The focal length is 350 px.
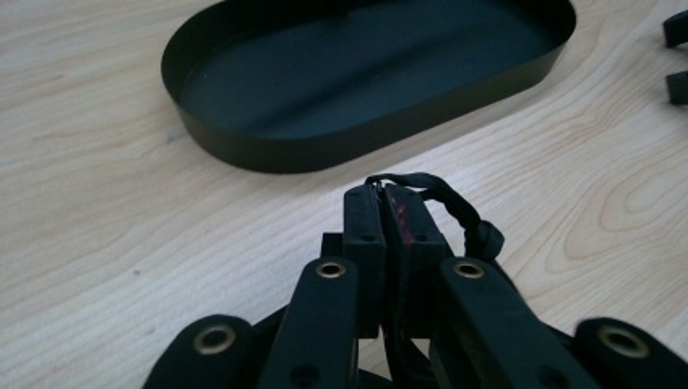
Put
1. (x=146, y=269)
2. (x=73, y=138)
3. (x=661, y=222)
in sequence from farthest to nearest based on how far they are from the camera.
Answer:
(x=73, y=138)
(x=661, y=222)
(x=146, y=269)

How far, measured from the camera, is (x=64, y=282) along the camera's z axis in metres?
0.166

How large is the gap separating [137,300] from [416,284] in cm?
14.2

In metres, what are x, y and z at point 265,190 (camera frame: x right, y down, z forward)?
(-0.044, -0.003, 0.198)

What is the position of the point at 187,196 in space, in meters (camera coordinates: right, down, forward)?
(-0.087, 0.001, 0.194)

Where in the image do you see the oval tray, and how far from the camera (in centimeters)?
[365,76], 24.9 centimeters

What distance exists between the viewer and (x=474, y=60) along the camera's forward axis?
0.264 m

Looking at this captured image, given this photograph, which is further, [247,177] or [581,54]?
[581,54]

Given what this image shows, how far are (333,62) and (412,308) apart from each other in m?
0.216

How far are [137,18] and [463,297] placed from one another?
343mm

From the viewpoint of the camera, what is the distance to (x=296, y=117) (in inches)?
8.87

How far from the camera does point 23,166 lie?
20.3 centimetres

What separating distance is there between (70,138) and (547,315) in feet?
0.930

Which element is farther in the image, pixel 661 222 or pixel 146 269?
pixel 661 222

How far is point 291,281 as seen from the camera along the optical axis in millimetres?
169

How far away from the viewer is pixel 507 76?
22.0cm

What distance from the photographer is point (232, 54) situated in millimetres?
262

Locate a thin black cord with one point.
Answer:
[455, 209]

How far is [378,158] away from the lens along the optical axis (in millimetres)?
212
